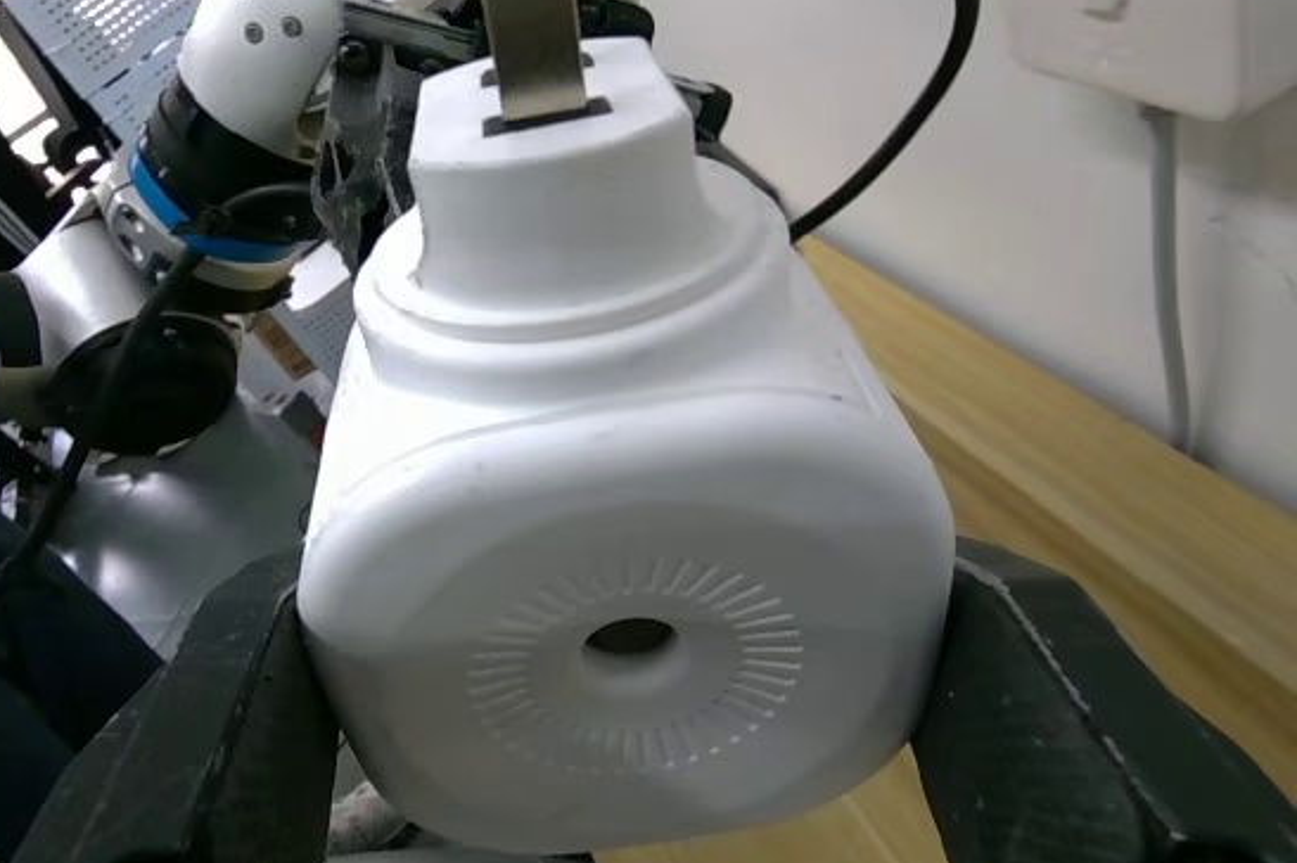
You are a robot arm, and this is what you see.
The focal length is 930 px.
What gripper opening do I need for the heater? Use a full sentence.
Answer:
The real-world width of the heater is close to 0.054 m.
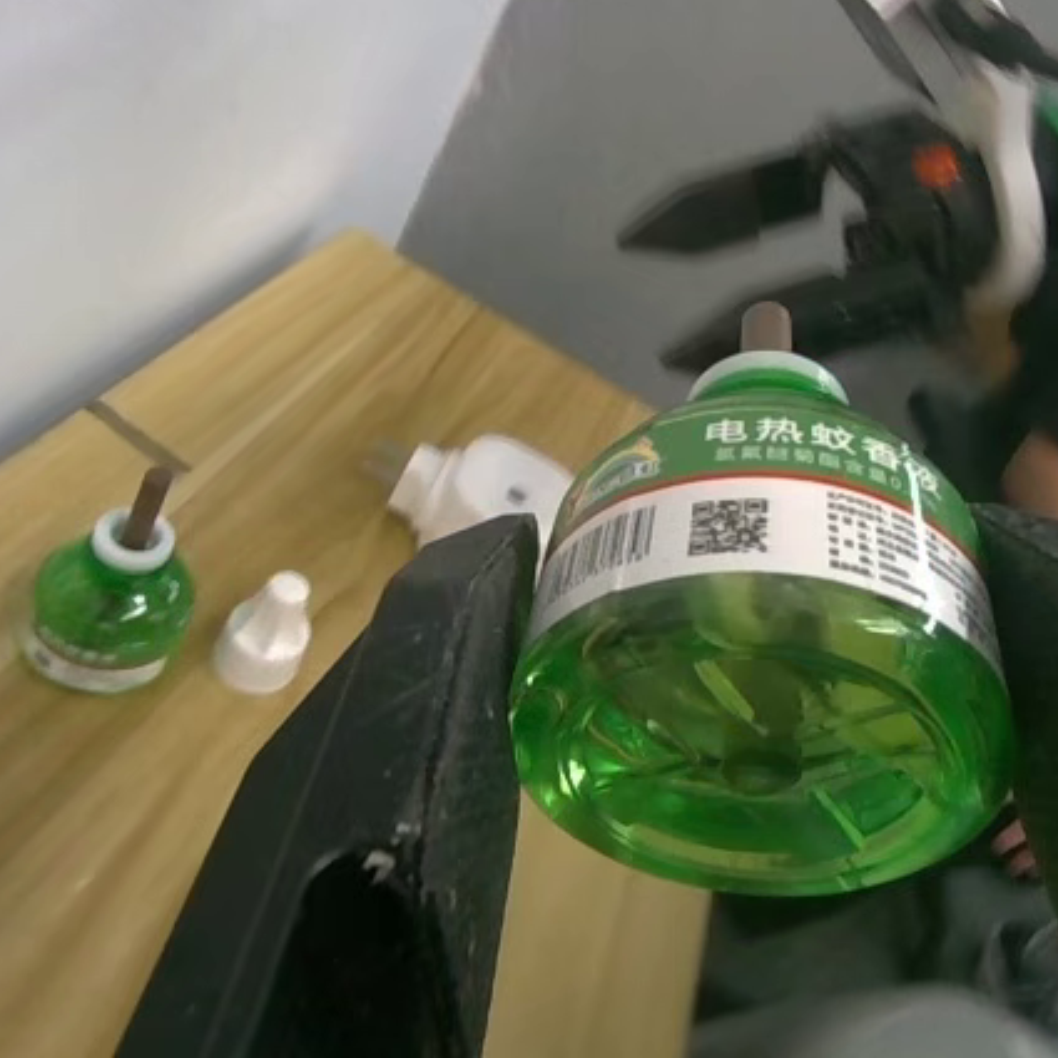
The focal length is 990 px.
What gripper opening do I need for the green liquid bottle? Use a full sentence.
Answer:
The real-world width of the green liquid bottle is close to 0.048 m.
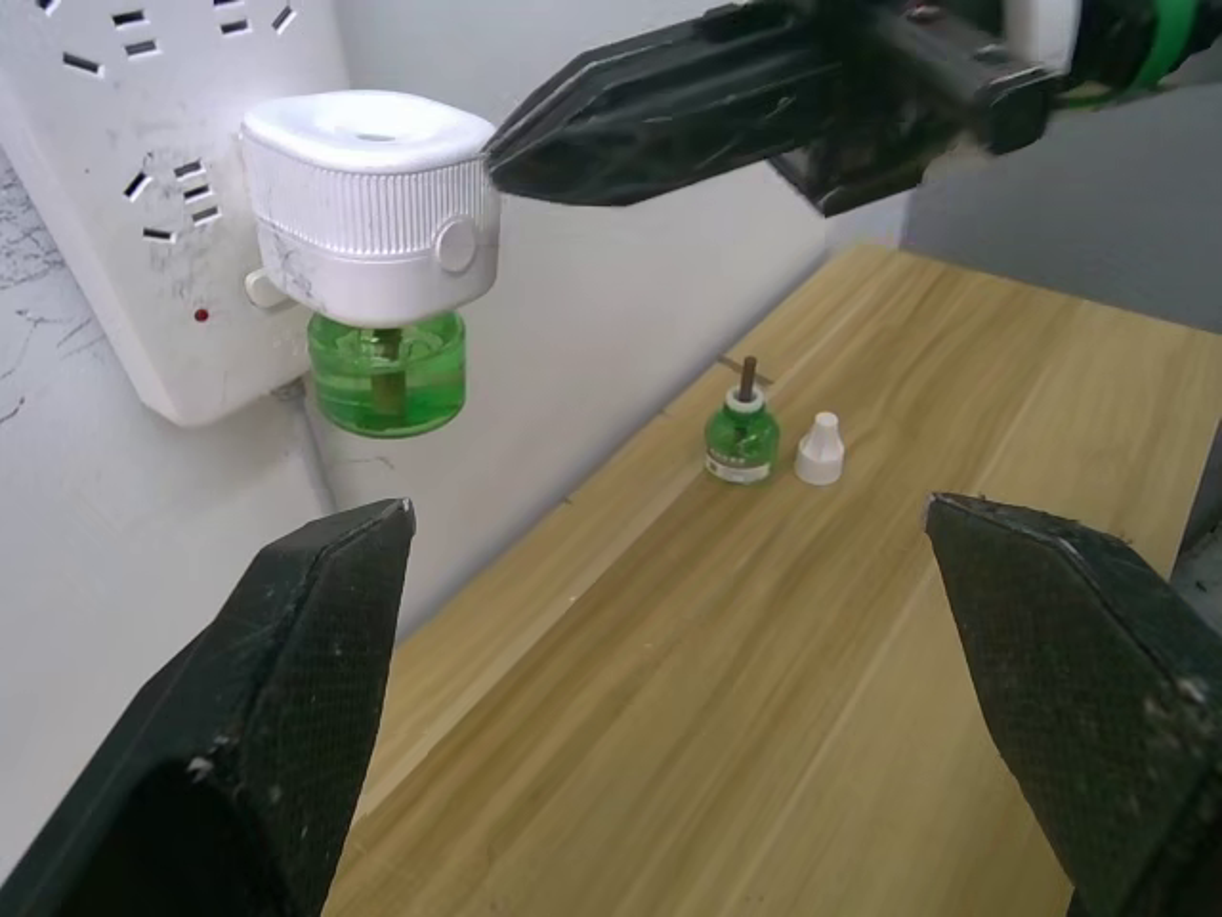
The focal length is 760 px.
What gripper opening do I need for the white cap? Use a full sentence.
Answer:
The real-world width of the white cap is close to 0.026 m.
